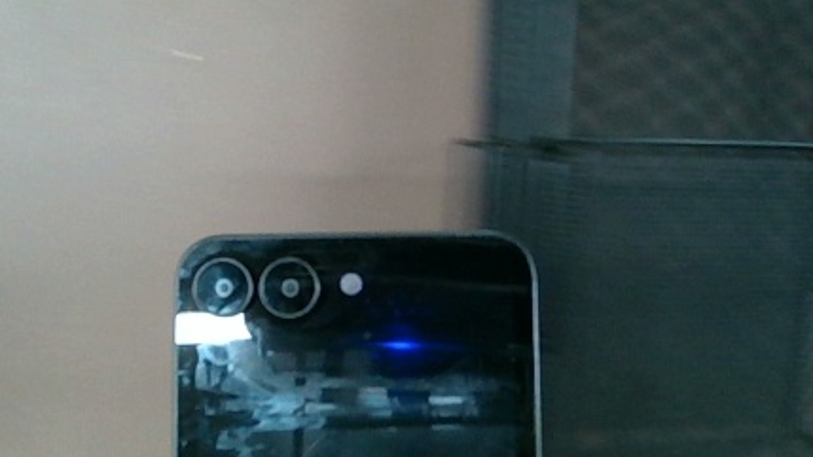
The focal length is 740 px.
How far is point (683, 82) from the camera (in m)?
0.46
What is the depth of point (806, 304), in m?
0.48
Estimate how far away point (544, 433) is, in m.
0.45
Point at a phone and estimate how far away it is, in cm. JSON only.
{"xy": [357, 437], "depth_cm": 15.2}
